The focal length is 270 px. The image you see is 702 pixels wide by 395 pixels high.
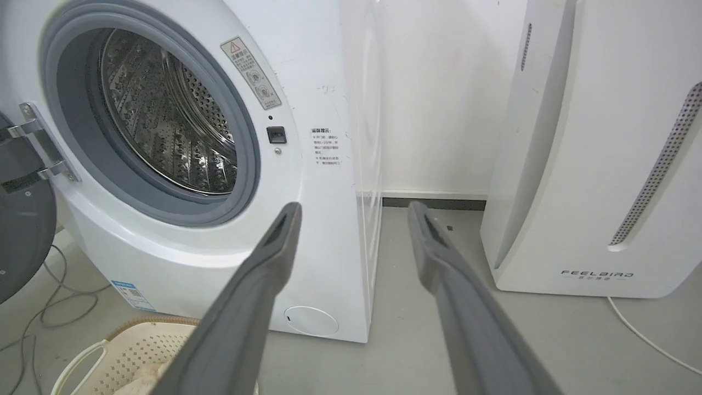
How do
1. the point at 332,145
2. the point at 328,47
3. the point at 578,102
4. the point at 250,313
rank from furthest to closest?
the point at 578,102 → the point at 332,145 → the point at 328,47 → the point at 250,313

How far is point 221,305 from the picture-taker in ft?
0.22

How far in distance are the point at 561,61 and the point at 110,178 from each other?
761 millimetres

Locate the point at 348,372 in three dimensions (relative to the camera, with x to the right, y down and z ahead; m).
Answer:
(-0.004, 0.365, 0.553)

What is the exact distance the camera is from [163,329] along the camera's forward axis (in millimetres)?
518

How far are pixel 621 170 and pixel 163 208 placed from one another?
793mm

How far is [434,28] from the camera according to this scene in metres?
0.67

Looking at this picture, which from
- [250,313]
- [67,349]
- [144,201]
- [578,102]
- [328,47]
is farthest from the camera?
[67,349]

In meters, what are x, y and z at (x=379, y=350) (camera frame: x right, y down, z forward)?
(0.063, 0.336, 0.585)

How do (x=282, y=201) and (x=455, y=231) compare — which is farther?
(x=455, y=231)

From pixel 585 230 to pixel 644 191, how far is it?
11.4cm

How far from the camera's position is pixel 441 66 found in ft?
2.33

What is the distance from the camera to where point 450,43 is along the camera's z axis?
0.68 meters

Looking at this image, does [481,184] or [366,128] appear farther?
[481,184]

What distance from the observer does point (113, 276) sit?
1.970 ft

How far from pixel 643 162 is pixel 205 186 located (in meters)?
0.81

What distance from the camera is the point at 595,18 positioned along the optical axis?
0.34m

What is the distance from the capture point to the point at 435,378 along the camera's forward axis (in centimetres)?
53.1

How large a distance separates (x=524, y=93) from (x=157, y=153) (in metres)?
0.75

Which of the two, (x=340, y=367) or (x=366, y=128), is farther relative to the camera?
(x=340, y=367)

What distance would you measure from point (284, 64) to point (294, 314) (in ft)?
1.54

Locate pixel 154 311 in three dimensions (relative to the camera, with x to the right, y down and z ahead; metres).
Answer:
(-0.526, 0.310, 0.706)

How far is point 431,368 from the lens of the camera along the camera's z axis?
54.7cm
